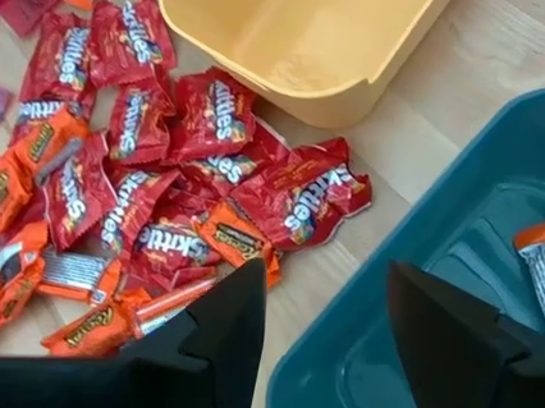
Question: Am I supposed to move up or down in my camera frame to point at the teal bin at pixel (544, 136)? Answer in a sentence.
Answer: Aiming the end effector at the teal bin at pixel (544, 136) requires, in the camera image, a move up.

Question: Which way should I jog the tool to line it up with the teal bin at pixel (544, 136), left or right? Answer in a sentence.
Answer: To reach the teal bin at pixel (544, 136), the hand has to go right.

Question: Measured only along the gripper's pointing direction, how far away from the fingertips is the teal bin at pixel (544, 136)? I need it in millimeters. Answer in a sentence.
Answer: In the gripper's forward direction, the gap from the tips to the teal bin at pixel (544, 136) measures 102 mm.

